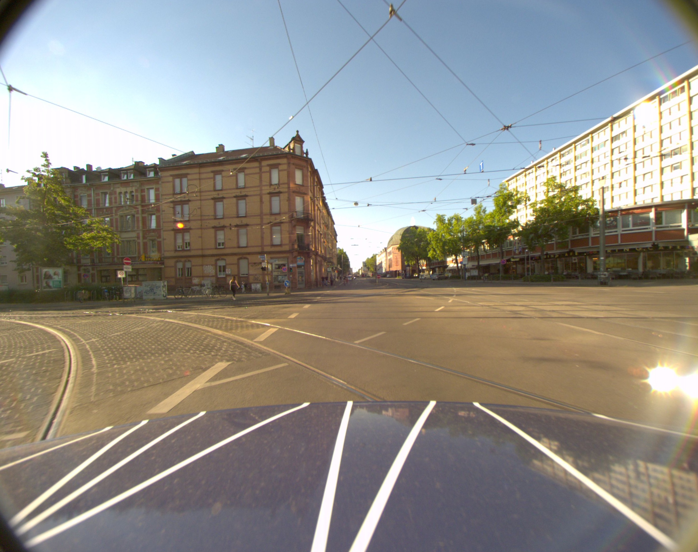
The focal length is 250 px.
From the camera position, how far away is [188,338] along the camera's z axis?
6677 mm

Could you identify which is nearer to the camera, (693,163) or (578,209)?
(578,209)

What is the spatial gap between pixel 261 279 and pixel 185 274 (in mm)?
10746

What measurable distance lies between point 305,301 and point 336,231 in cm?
5825

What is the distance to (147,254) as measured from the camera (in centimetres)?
3307

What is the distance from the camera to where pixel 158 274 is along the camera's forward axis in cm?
3442

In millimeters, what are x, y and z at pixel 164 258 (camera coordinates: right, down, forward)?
(-24710, -2707, 32603)

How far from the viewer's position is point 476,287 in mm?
11262

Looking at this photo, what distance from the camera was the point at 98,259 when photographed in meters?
34.4

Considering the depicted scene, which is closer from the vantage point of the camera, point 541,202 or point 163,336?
point 163,336

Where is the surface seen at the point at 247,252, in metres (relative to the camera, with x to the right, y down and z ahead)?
(-12.95, -3.27, 30.72)

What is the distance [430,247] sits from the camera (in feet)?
250

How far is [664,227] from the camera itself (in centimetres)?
2570

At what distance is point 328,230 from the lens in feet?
168

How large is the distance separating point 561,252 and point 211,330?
149 ft

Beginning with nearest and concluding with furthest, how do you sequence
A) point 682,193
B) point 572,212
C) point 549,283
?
point 549,283, point 682,193, point 572,212

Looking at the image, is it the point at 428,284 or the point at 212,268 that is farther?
the point at 212,268

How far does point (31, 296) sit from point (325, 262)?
33.8m

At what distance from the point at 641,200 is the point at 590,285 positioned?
1091 inches

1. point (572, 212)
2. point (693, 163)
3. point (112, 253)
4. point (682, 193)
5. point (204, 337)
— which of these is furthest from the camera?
point (693, 163)

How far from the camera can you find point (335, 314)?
34.1 ft

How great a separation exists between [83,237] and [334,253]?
44.2 meters

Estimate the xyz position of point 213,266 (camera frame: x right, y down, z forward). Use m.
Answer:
(-17.67, -1.55, 31.70)
